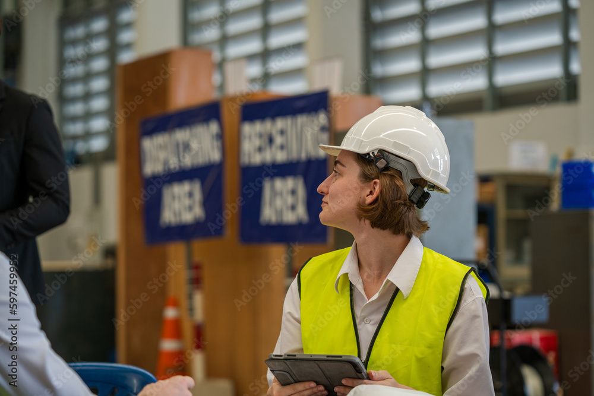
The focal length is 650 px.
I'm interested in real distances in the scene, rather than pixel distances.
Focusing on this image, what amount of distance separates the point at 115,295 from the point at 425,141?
5.77 meters

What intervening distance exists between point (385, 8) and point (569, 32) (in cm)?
283

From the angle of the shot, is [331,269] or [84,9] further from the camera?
[84,9]

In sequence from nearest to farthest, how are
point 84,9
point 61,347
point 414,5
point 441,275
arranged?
point 441,275
point 61,347
point 414,5
point 84,9

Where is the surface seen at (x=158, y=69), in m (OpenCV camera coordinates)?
(-1.39, -1.30, 6.54)

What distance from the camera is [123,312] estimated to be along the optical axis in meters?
6.70

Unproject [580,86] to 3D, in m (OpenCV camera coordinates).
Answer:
(3.23, -1.27, 7.41)

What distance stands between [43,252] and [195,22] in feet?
18.8

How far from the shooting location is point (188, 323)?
6.13 m

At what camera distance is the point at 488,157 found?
328 inches

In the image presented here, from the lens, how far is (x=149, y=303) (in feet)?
21.6

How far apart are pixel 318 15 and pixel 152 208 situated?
15.5 ft

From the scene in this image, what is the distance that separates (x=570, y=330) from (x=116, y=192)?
9170 mm

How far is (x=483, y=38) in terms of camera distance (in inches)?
343

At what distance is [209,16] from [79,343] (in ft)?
22.8

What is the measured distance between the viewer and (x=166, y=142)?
602 centimetres

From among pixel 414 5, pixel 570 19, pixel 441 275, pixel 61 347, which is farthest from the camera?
pixel 414 5

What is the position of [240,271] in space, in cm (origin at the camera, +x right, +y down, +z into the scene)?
(-49, 64, 564)

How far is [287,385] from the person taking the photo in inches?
69.7

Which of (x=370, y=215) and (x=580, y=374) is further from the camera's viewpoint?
(x=580, y=374)

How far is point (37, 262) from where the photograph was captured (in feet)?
7.47

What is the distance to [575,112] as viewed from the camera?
7.58 metres

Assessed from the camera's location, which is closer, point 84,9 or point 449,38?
point 449,38
